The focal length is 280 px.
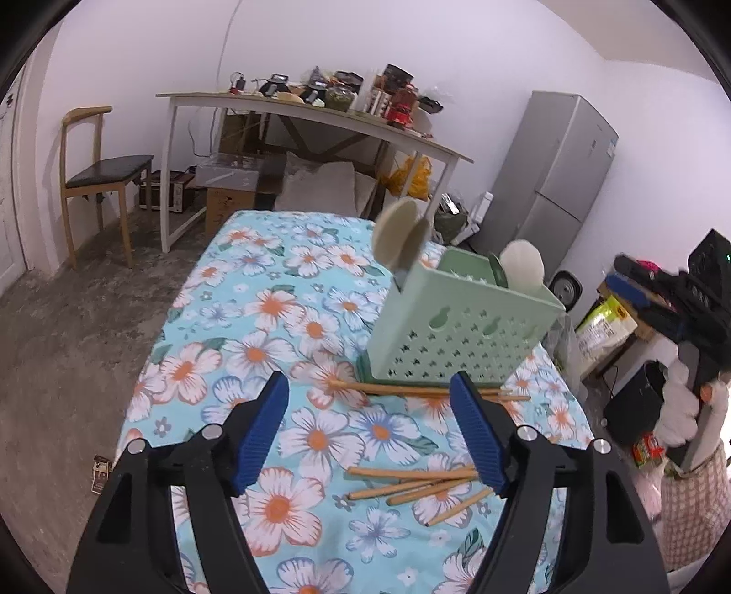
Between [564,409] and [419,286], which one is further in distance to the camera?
[564,409]

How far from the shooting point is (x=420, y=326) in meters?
0.222

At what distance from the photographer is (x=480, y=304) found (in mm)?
218

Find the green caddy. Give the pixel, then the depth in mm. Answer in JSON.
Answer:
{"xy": [457, 333], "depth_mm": 235}

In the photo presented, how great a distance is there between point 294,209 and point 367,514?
1354 millimetres

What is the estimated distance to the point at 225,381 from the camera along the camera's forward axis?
0.686 feet

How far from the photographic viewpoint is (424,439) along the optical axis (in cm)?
23.6

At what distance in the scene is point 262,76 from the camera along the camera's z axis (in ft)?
4.879

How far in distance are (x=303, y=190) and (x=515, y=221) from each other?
1.522m

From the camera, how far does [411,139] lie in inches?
32.64

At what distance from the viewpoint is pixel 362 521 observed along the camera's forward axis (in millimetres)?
161

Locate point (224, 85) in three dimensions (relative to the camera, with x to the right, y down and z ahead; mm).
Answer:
(-1129, -1761, 1495)

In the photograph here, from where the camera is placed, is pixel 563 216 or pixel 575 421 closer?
pixel 575 421

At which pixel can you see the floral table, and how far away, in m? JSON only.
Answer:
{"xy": [256, 292], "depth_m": 0.307}

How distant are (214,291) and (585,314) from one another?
7.670 feet

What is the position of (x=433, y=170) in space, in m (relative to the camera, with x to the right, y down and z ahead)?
(0.551, -1.108, 2.043)

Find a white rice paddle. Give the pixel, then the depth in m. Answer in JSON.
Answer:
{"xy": [522, 270], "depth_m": 0.266}

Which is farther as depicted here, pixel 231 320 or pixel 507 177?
pixel 507 177

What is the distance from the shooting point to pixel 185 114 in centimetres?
119.6
